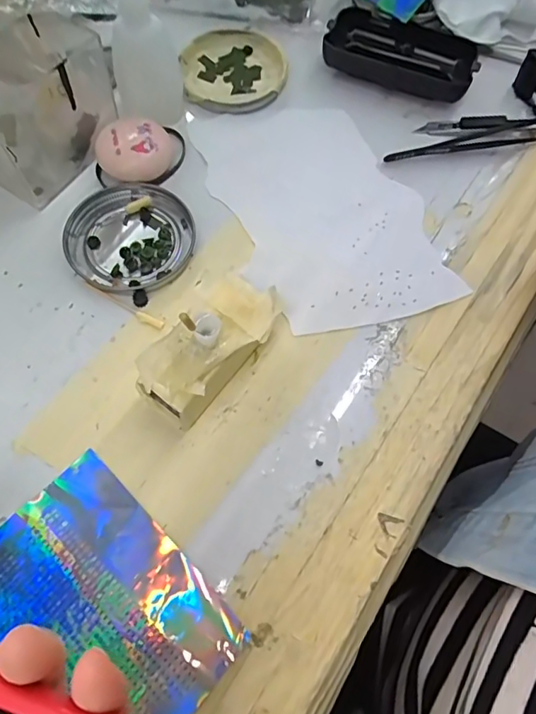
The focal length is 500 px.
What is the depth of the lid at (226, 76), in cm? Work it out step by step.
Edge pixels: (181, 71), (287, 71)
Real size ≈ 8.1 cm
Size in pixels = 287 − 181 = 106 px
Depth = focal length × real size / size in pixels = 500 × 8.1 / 106 = 38.2 cm
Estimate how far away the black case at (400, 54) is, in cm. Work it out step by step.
Edge pixels: (325, 34), (472, 79)
Real size ≈ 11.6 cm
Size in pixels = √((472 − 325)² + (79 − 34)²) = 154 px
Depth = focal length × real size / size in pixels = 500 × 11.6 / 154 = 37.7 cm
